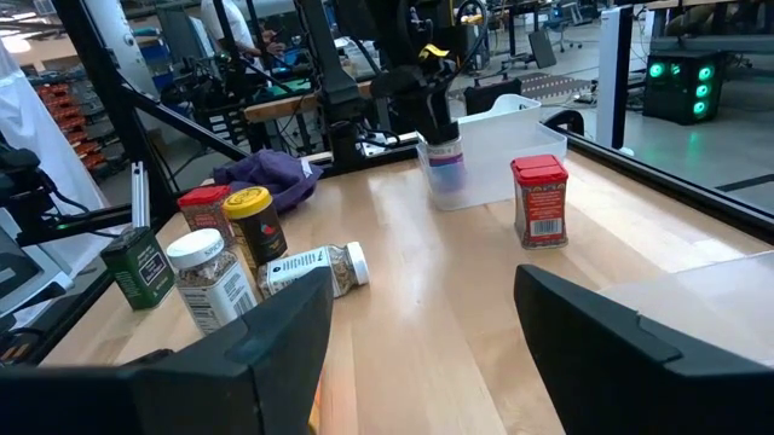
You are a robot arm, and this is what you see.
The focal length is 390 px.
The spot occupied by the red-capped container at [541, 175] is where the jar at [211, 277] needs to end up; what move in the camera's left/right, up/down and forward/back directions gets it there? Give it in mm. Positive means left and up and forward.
[-304, 92, 47]
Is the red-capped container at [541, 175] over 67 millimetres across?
Nope
